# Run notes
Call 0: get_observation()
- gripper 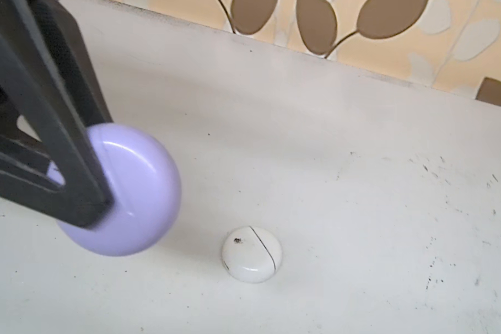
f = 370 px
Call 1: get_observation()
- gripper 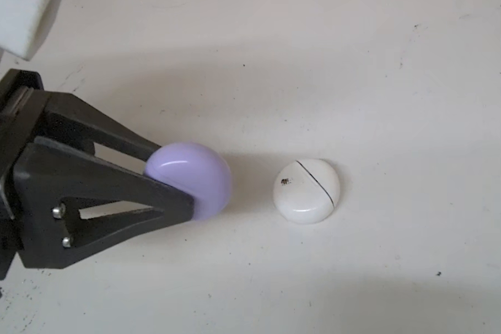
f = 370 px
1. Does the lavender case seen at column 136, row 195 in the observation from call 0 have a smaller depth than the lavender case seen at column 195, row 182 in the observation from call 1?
yes
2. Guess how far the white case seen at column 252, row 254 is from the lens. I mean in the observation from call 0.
12.0 in
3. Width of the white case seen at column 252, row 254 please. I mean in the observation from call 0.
2.0 in
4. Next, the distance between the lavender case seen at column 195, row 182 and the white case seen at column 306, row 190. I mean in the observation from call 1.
3.4 in
